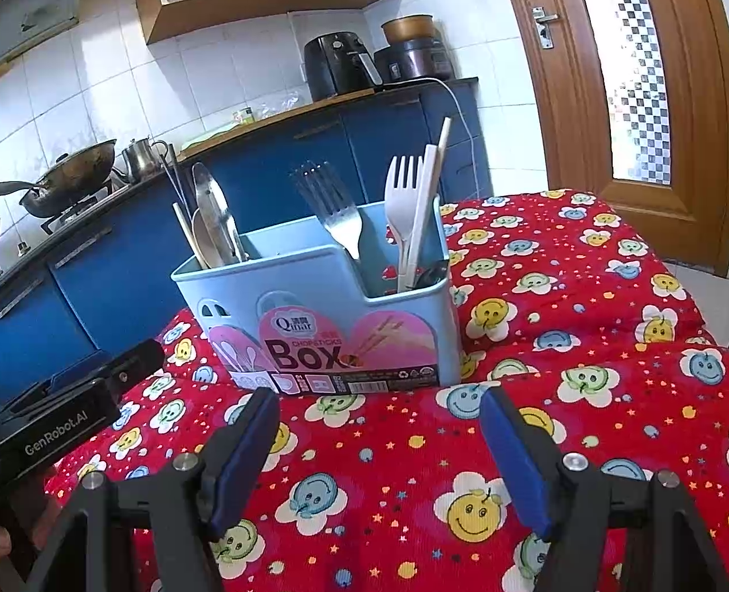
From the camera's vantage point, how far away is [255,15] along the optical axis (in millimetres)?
1058

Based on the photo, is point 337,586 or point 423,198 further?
point 423,198

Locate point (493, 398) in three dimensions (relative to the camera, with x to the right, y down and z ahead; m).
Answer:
(0.041, 0.033, 0.103)

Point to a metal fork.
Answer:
[334,219]

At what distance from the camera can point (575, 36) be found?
2.807 feet

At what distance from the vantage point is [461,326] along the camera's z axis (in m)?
0.26

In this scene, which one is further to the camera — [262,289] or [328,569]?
[262,289]

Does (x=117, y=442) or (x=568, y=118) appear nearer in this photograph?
(x=117, y=442)

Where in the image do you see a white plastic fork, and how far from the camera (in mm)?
(400, 207), 222 mm

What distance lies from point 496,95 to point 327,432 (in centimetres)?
154.9

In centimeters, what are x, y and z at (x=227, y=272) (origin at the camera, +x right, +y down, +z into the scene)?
(-8.5, -1.5, 20.7)

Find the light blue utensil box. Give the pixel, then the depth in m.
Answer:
(332, 305), 0.201 m

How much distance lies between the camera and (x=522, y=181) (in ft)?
4.69

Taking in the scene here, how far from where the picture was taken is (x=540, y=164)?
1.32 metres

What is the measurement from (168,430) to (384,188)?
994mm

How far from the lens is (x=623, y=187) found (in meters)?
1.07

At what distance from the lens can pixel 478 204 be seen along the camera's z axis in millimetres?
461

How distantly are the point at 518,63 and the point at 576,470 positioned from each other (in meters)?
1.55

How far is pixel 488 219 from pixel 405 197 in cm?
23.1

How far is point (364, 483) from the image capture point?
17.1 cm
